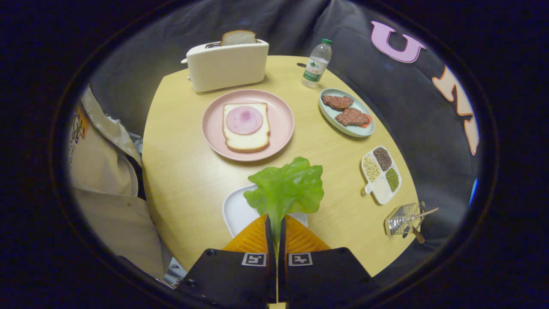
How far apart are the white tray at pixel column 235, row 210 and the round ham slice at pixel column 244, row 120 in real space, point to point?
=> 0.205 metres
How far apart are the bread slice at pixel column 245, row 143 and the point at column 301, row 137 in real space, point to point?
=> 0.133 metres
How far apart are the point at column 348, row 159 and the point at column 322, row 106 in real space, point to point?
=> 0.172 metres
How far apart are the point at column 207, row 202 and the point at column 344, row 214 in real space, point to point?
=> 0.281 metres
How far apart are the point at column 253, row 157 and the point at column 178, row 175 in real space, point to point?
=> 0.166 metres
What is the depth value of the round ham slice at pixel column 244, row 120?
=> 0.279 metres
